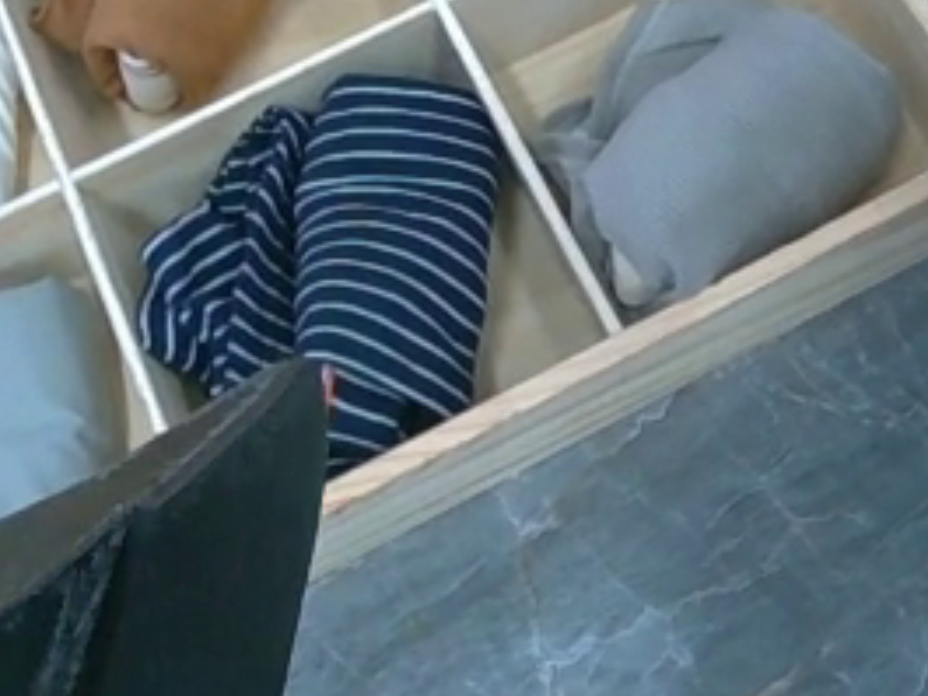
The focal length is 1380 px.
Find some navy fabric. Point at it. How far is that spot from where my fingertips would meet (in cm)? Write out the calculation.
Where the fingertips would meet: pixel (634, 395), depth ≈ 14.9 cm
Navy fabric: pixel (330, 250), depth ≈ 33.8 cm
Ahead = object depth - fingertip depth = 33.8 - 14.9 = 18.9 cm
Right of the fingertips ≈ -7.7 cm
Down from the fingertips ≈ -1.2 cm
Straight-line distance = sqrt(ahead^2 + right^2 + down^2) = sqrt(18.9^2 + (-7.7)^2 + (-1.2)^2) = 20.4 cm
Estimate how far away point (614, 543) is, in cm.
35.9
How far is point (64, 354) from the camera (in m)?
0.36
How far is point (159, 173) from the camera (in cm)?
37.2
